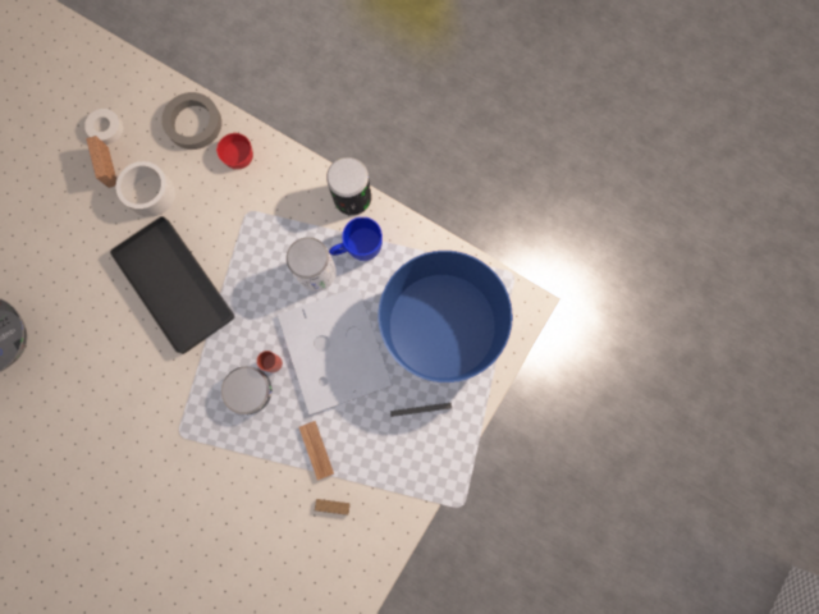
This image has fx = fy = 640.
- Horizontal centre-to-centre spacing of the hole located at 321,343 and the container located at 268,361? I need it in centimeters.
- 9.6 centimetres
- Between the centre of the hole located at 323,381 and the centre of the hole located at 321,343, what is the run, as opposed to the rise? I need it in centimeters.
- 6.9 centimetres
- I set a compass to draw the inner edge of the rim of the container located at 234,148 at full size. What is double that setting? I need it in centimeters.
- 6.3 centimetres
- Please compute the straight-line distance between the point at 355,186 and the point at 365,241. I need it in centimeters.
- 12.3 centimetres
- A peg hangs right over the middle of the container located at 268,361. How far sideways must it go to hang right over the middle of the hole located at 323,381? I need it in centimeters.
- 10.0 centimetres
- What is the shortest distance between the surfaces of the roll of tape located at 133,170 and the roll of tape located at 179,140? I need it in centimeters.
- 6.3 centimetres
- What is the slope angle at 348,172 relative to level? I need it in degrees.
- 0 degrees
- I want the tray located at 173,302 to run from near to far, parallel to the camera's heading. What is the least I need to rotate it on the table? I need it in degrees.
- 35 degrees
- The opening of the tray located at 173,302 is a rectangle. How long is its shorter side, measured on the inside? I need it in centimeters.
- 11.7 centimetres
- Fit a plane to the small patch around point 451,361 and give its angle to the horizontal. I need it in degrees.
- 0 degrees
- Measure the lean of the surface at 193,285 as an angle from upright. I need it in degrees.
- 90 degrees
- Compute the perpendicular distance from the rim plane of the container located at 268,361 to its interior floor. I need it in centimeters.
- 4.7 centimetres
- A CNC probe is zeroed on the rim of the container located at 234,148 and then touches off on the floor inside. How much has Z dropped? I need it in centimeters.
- 2.6 centimetres
